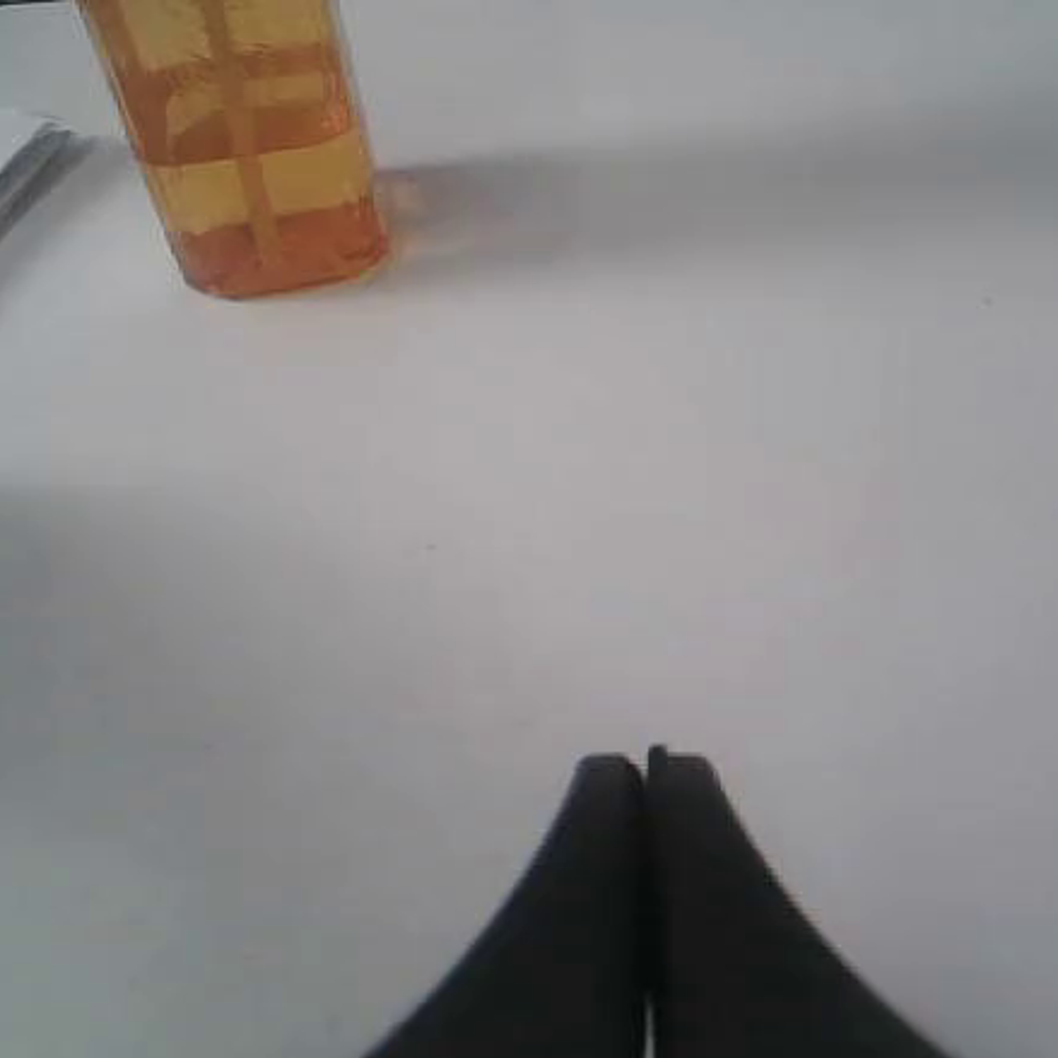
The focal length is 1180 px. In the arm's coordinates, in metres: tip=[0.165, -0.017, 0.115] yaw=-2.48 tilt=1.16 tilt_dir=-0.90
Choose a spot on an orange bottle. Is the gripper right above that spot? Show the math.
Orange bottle: pixel (244, 143)
Where the gripper would land: below the image
Error right in the image ≈ -0.127 m
Error up in the image ≈ 0.301 m
Image right, in the arm's axes = (cos(yaw), sin(yaw)) = (cos(-2.48), sin(-2.48)) = (-0.789, -0.614)
Image up, in the arm's axes = (-sin(yaw), cos(yaw)) = (0.614, -0.789)
Move = error right × image right + error up × image up = -0.127 × (-0.789, -0.614) + 0.301 × (0.614, -0.789) = (0.285, -0.160) m
Goal = tip + move = (0.165, -0.017) + (0.285, -0.160) = (0.450, -0.177) m
Length of the move = √(0.285² + (-0.160)²) = 0.327 m
Lined up (within 0.02 m)? 0.327 ≥ 0.02, so no
